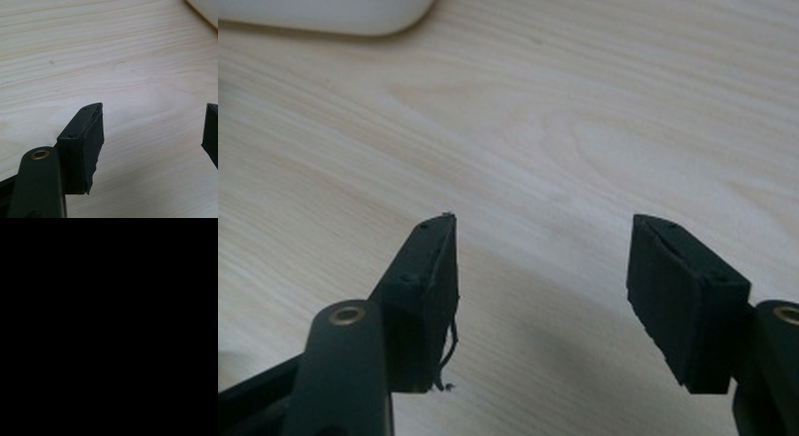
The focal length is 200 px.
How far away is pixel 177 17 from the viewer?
197 millimetres

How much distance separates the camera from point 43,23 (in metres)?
0.20

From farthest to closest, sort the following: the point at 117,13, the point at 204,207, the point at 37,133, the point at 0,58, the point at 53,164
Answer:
the point at 117,13, the point at 0,58, the point at 37,133, the point at 204,207, the point at 53,164

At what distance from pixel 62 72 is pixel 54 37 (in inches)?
1.57

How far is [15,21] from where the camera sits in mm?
201

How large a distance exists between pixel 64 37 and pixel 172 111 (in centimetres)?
11.9

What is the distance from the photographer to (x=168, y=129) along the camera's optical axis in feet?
0.48

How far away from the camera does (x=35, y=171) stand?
0.06 m

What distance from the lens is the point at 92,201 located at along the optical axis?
0.423ft

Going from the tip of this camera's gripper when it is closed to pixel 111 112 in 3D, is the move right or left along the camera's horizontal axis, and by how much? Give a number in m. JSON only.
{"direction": "left", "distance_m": 0.024}

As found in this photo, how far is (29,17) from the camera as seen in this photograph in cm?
20.3

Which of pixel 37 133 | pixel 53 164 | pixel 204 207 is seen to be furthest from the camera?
pixel 37 133

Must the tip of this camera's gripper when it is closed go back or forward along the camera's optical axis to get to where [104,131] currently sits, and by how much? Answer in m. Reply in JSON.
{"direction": "forward", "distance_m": 0.038}

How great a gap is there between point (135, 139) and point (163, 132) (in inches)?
0.87

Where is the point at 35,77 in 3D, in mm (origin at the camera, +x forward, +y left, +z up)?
(172, 59, 26)

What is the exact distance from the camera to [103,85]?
0.17 m

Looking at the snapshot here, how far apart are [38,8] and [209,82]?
0.18 metres

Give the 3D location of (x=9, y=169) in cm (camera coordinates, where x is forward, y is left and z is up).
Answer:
(14.0, 6.5, -4.0)

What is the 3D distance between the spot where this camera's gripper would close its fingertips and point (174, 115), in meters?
0.05

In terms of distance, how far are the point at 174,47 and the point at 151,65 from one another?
0.105 ft

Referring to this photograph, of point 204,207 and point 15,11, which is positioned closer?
point 204,207

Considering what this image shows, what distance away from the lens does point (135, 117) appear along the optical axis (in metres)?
0.15

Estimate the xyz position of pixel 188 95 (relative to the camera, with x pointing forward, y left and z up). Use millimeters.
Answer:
(157, -67, 11)

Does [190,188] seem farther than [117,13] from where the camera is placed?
No

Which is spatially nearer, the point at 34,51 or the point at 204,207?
the point at 204,207

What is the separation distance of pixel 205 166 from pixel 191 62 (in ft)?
0.31

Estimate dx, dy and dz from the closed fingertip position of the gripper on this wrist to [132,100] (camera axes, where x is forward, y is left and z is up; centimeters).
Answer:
(4.8, 0.7, 1.4)
